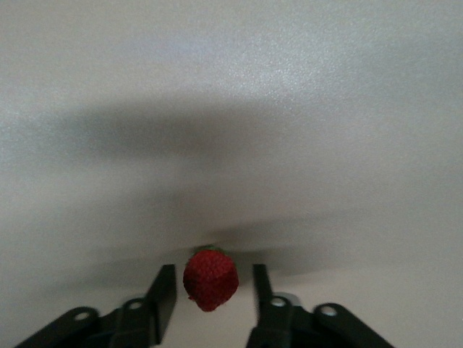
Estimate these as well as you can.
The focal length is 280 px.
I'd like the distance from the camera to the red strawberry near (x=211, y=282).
14.1 cm
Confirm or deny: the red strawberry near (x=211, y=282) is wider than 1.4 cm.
Yes
